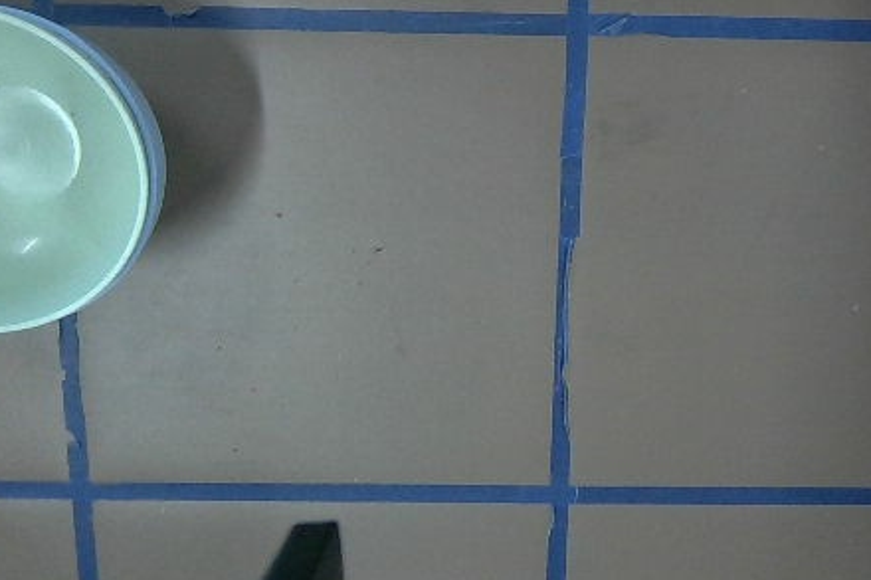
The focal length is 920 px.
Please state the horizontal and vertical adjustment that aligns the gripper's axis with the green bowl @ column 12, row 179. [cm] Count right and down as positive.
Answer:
[-26.2, -4.0]
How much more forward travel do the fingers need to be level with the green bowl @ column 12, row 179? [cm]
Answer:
27.3
